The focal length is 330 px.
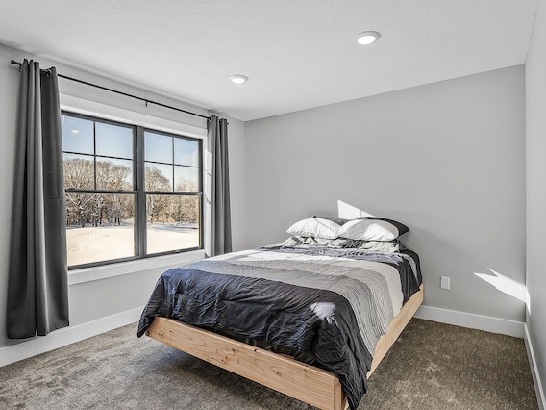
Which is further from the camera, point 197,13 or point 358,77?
point 358,77

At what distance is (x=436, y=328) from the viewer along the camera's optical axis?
303cm

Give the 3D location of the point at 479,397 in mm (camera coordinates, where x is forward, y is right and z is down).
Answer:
(1946, 1237, 1156)

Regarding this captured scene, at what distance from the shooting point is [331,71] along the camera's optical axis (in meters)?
2.97

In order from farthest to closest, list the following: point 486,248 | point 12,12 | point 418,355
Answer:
point 486,248 → point 418,355 → point 12,12

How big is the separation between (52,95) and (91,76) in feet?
1.59

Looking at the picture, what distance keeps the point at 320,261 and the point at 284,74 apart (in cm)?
174

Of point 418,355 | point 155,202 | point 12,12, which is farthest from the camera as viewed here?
point 155,202

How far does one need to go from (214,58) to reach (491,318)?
3.34 m

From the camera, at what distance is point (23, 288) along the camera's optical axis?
2.53 meters

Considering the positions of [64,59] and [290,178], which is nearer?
[64,59]

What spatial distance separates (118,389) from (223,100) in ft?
9.79

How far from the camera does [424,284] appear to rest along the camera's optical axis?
10.8ft

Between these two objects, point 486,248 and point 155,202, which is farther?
point 155,202

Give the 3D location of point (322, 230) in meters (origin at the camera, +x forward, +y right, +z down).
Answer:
(3.51, 0.53, 0.27)

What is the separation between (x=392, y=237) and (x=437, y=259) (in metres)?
0.59

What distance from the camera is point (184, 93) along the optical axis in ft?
11.9

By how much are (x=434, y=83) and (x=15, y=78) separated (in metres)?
3.66

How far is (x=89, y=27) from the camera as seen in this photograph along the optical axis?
225 cm

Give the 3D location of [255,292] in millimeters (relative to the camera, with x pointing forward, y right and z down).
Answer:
(2010, -109, 533)

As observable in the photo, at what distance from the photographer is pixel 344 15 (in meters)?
2.09

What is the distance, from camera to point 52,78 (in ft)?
8.75

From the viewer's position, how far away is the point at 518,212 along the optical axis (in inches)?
111
